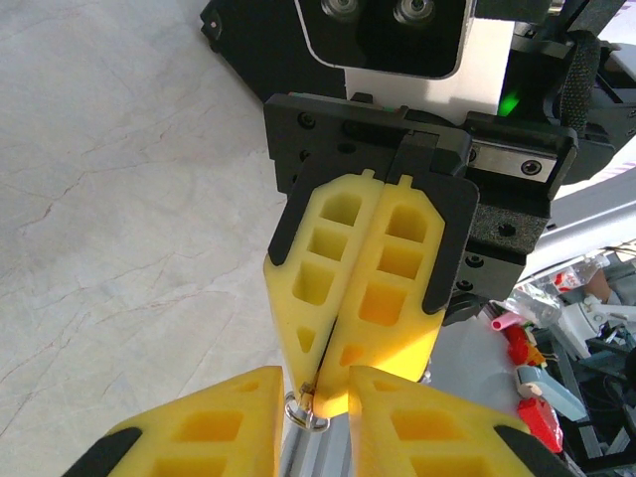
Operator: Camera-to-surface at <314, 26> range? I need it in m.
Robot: 0.11
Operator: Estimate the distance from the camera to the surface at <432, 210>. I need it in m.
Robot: 0.11
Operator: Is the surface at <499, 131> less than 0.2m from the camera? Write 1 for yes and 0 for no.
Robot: 1
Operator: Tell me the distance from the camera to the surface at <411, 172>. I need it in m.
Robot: 0.11
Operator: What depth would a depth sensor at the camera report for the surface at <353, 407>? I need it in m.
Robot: 0.08
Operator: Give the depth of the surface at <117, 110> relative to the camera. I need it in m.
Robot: 0.34
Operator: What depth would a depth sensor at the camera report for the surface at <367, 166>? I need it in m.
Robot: 0.12
